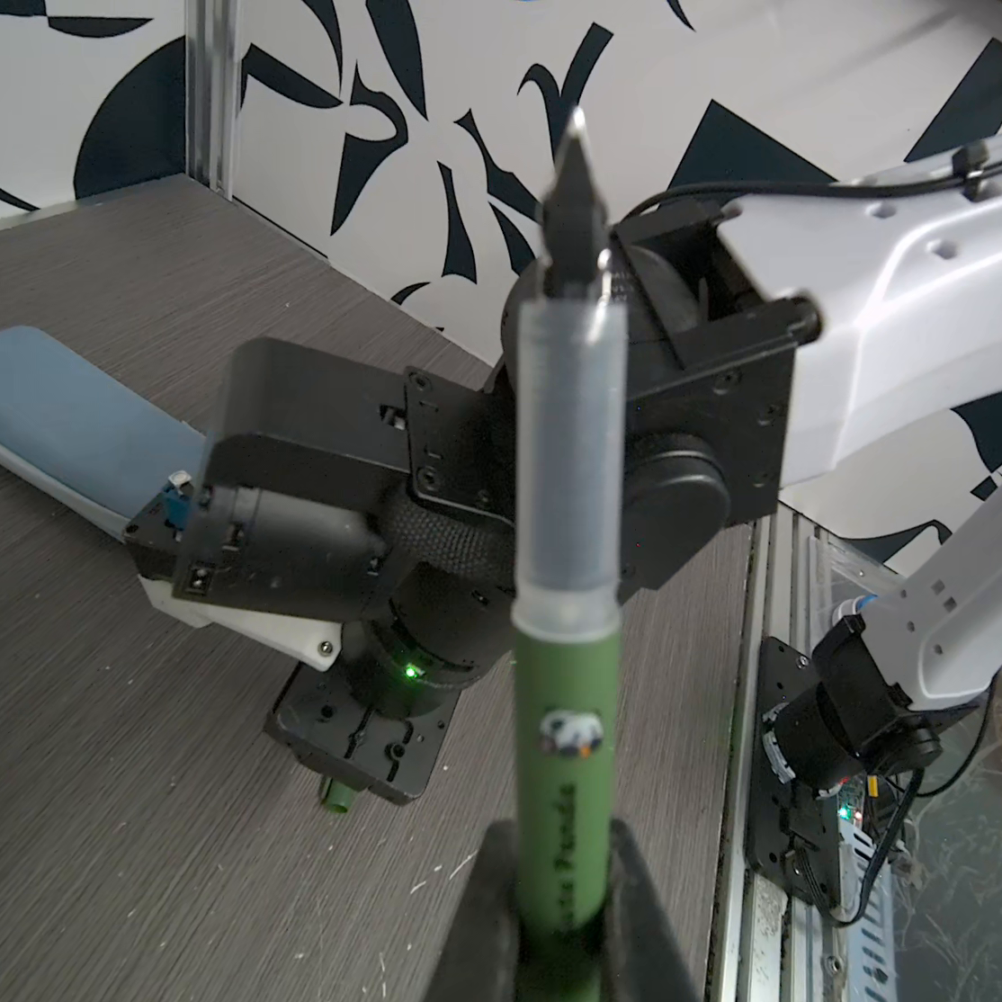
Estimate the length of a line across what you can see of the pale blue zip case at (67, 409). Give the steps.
Real span ≈ 8.0 cm
Edge pixels: (23, 478), (95, 367)
Span in the image = √((95 − 23)² + (478 − 367)²) = 132 px
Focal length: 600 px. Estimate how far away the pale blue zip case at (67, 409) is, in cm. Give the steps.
Distance from the camera = focal length × real span / span in the image = 600 × 8.0 / 132 = 36.4 cm
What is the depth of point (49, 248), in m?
0.501
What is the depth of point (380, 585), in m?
0.163
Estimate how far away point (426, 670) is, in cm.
21.6
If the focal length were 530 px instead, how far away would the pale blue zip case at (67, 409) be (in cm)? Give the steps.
Distance from the camera = focal length × real span / span in the image = 530 × 8.0 / 132 = 32.1 cm
